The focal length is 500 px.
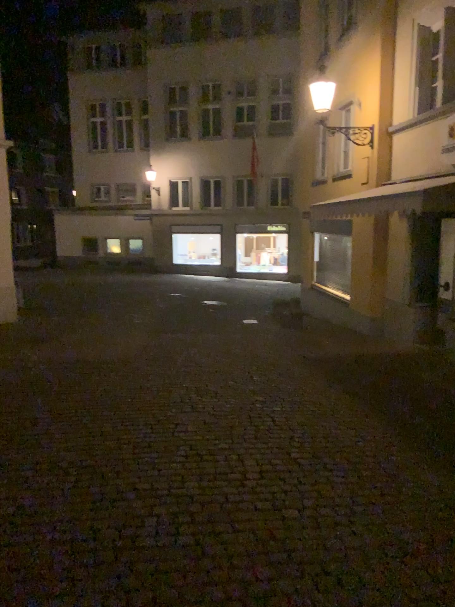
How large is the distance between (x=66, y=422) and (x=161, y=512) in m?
1.79

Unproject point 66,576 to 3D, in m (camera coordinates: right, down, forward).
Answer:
(-0.74, 1.29, 2.33)

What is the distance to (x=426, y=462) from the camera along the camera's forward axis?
3.79m

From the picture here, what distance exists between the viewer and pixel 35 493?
122 inches

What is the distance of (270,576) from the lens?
7.78 feet

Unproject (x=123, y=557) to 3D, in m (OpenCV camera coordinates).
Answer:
(-0.51, 1.28, 2.47)

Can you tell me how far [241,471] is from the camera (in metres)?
3.49

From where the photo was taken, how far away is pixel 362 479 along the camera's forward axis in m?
3.44

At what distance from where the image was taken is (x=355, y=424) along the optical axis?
458 cm

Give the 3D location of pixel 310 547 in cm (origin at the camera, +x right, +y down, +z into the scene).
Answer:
(43, 130, 261)

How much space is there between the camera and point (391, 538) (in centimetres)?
273

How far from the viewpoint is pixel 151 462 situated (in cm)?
359

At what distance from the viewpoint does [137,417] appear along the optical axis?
4531 millimetres

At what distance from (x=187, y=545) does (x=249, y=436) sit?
1.65 metres
